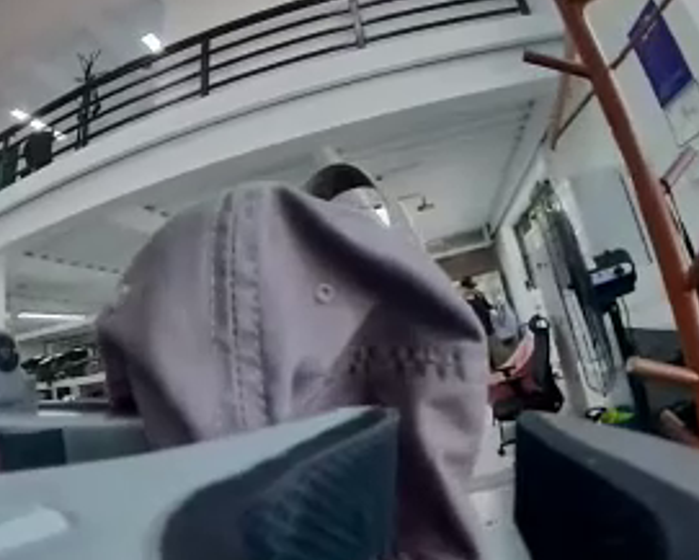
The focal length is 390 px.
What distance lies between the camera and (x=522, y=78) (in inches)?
78.59

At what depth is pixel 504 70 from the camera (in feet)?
6.646

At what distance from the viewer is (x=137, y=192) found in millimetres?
2707

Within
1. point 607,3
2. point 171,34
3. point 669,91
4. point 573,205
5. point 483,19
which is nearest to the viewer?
point 669,91

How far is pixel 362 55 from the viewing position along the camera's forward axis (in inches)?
87.23

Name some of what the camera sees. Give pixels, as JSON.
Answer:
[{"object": "cap", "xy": [285, 323]}]

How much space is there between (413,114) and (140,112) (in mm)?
2295

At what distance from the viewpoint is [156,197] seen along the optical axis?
285.7 centimetres

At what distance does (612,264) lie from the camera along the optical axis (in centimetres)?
102.7

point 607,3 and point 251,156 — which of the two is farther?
point 251,156

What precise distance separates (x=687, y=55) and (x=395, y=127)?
172.8cm

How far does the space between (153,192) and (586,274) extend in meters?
2.793

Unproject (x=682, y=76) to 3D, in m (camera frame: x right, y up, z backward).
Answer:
(1.332, 0.828, -1.070)

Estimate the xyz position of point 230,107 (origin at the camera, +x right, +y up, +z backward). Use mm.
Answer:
(-816, 1093, -2439)

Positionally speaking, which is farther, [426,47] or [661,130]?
[426,47]

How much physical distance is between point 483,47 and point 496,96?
323 millimetres

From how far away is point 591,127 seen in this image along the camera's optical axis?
6.775 ft

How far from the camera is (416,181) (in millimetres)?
3968
